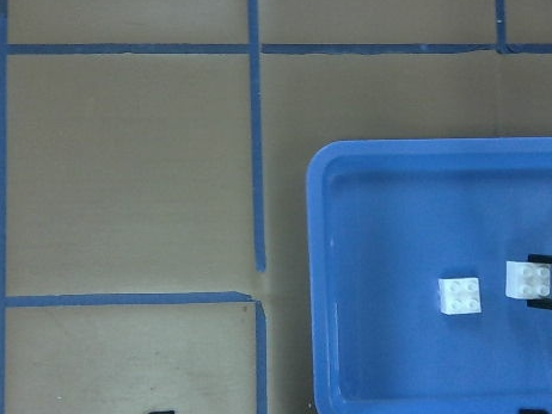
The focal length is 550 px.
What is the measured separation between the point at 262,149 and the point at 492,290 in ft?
0.855

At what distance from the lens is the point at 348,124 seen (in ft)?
1.764

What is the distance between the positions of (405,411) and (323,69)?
13.12 inches

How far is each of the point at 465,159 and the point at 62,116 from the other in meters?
0.385

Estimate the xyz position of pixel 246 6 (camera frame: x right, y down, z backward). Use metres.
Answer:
(-0.028, -0.196, -0.548)

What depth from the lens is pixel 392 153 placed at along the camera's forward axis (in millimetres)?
505

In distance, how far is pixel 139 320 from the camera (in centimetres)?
52.4

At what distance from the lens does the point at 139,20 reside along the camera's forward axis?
548mm

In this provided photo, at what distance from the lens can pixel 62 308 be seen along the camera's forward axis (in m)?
0.525

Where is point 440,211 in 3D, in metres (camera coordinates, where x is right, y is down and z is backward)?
(0.159, 0.005, -0.529)

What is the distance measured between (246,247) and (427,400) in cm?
22.3

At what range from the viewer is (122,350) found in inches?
20.53

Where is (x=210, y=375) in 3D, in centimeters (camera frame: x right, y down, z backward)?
(-6.1, 15.7, -51.9)

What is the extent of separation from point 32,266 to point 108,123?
15.1 centimetres

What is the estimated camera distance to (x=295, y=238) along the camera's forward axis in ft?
1.735

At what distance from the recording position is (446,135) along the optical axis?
536 millimetres

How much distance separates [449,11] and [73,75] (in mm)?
373

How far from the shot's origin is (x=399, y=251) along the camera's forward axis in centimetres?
52.6
